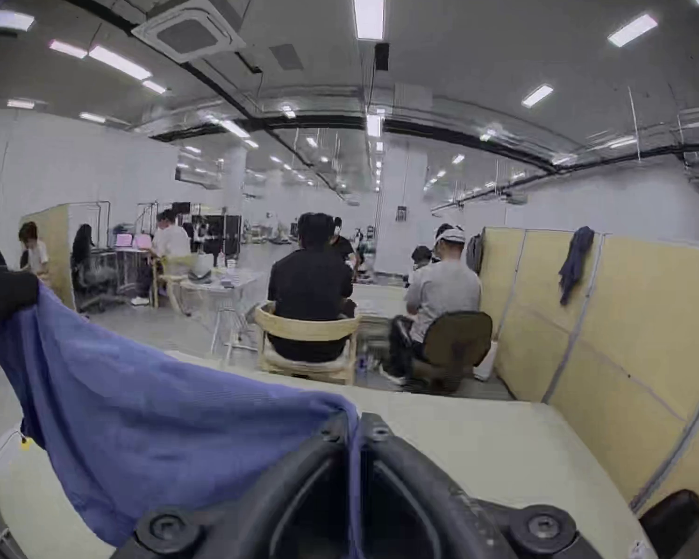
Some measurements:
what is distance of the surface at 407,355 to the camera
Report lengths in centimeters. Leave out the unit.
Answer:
160.9
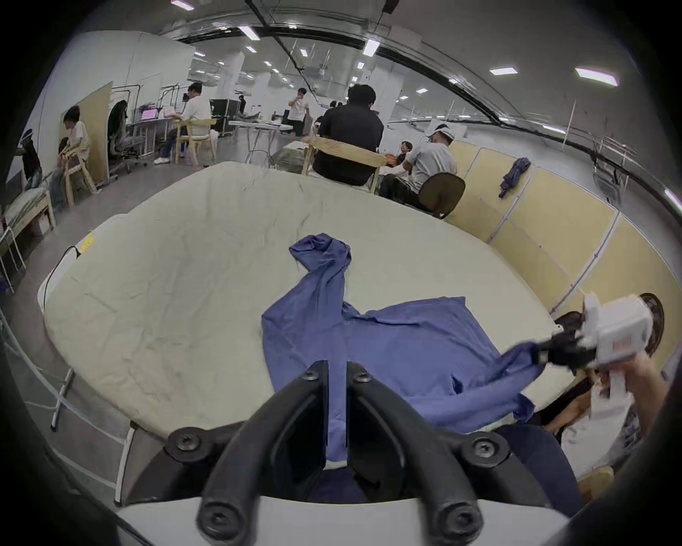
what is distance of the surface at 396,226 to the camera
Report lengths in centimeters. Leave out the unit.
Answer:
80.7
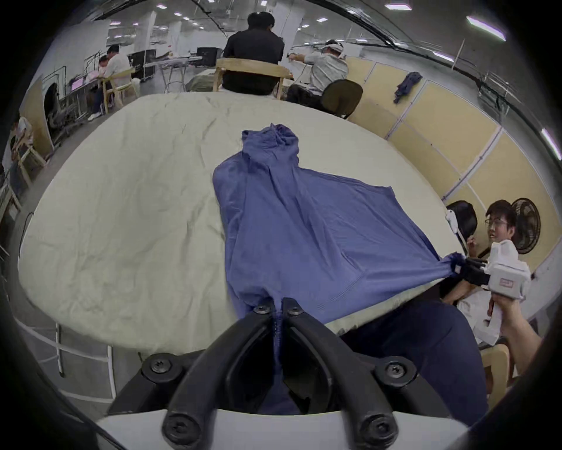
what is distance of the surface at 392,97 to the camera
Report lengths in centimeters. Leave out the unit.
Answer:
132.9
